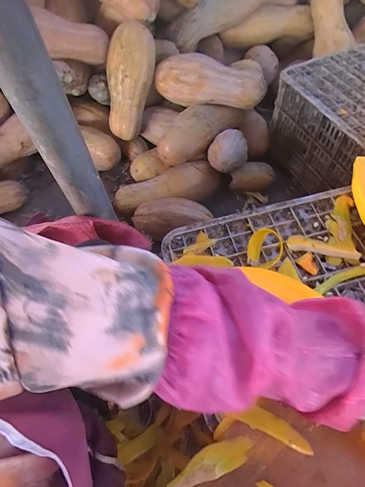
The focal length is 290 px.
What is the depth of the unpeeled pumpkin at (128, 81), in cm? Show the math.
Endpoints: (130, 21), (130, 140)
True size ~ 34.3 cm
Size in the image = 140 - 21 = 119 px
Depth = focal length * true size / size in the image = 290 * 34.3 / 119 = 83.6 cm
